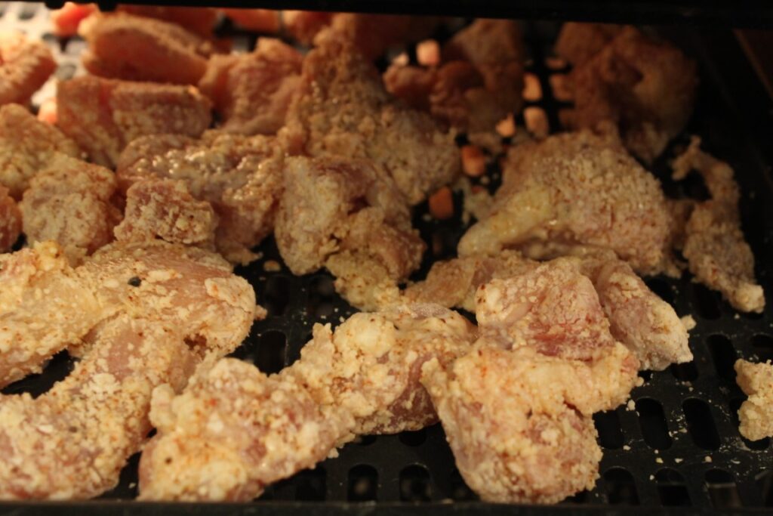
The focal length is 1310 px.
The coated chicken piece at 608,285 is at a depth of 304 millimetres.
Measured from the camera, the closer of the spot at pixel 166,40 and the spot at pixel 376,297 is the spot at pixel 376,297.
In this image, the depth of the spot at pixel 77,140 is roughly 343 millimetres.
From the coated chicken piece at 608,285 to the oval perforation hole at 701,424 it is 42 millimetres.
